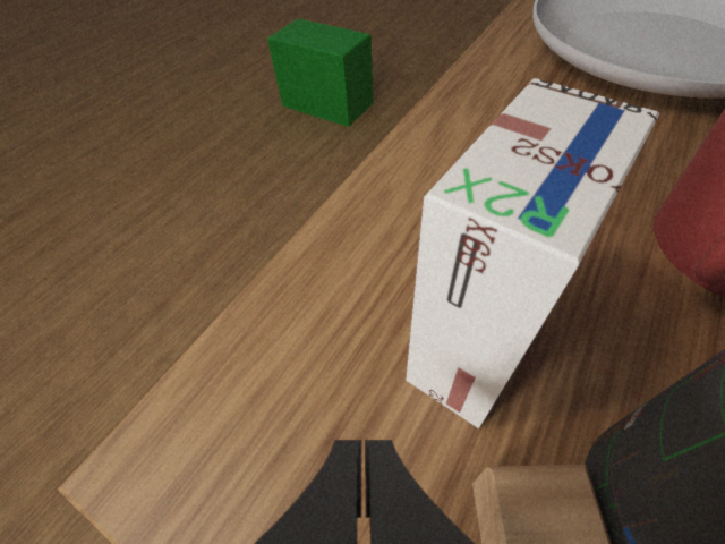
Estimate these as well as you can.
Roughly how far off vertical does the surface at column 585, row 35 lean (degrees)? 90
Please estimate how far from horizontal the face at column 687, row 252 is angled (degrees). 87
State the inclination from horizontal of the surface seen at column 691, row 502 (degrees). 90
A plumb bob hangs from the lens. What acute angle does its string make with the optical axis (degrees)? 37
